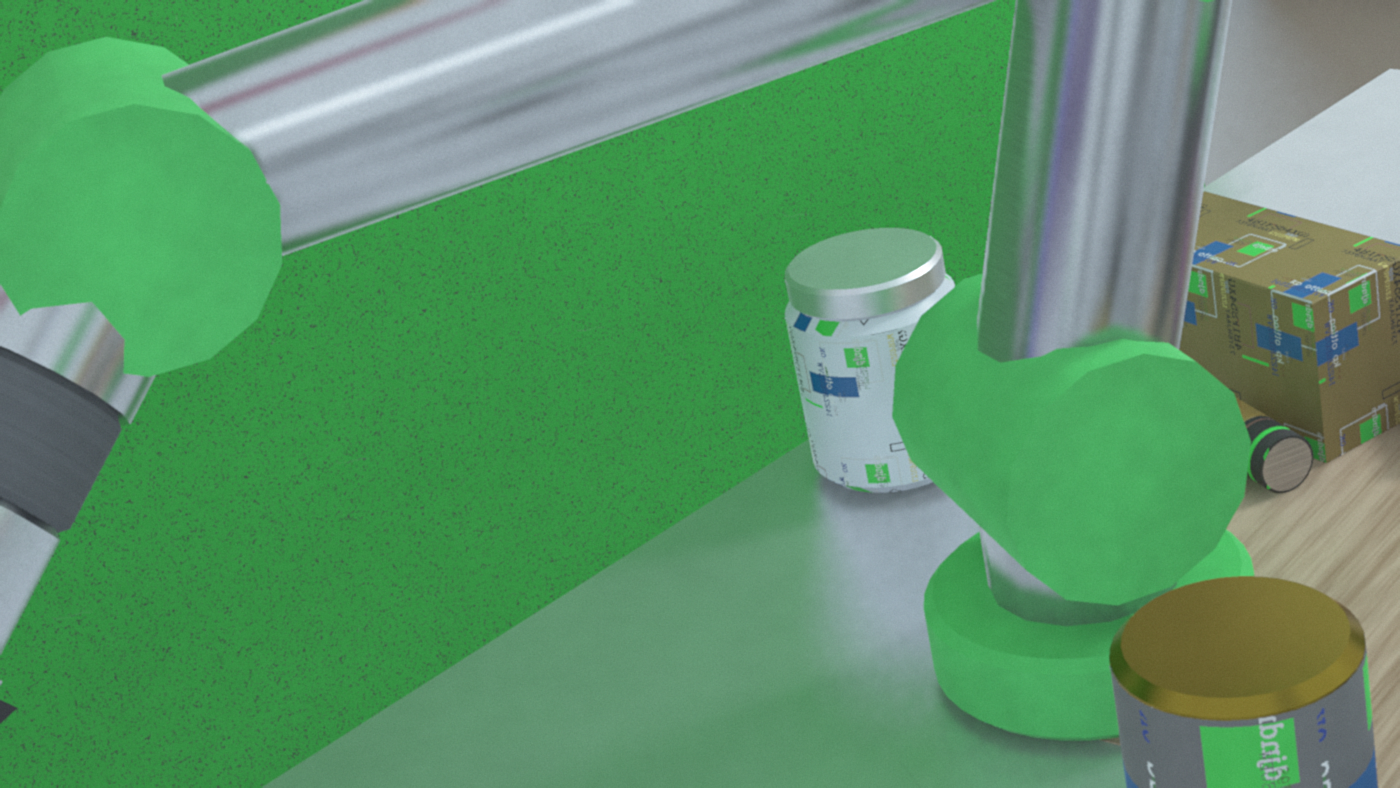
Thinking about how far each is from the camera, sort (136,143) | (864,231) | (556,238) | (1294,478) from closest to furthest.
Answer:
1. (136,143)
2. (1294,478)
3. (864,231)
4. (556,238)

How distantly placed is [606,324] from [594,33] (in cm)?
45.1

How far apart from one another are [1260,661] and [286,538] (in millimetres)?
552

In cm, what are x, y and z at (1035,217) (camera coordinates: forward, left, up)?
(80.2, -11.4, 6.0)

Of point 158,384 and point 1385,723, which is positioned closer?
point 1385,723

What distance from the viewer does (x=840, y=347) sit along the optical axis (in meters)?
1.01

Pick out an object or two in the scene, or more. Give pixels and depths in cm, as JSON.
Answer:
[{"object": "box", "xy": [1297, 321], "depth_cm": 97.2}]

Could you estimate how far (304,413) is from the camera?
3.583ft

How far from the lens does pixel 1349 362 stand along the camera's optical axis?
982 millimetres

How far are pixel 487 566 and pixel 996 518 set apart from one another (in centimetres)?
43.2

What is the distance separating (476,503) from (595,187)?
0.17 meters

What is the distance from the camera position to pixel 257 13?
3.396 feet

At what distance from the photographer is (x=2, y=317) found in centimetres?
77.4

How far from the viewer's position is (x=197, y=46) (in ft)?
3.34

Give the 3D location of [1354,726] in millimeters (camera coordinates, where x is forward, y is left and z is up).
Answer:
(675, -188, -95)

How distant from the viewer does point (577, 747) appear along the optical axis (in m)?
0.91

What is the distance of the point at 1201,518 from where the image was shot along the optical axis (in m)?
0.83

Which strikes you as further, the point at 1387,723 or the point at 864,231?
the point at 864,231
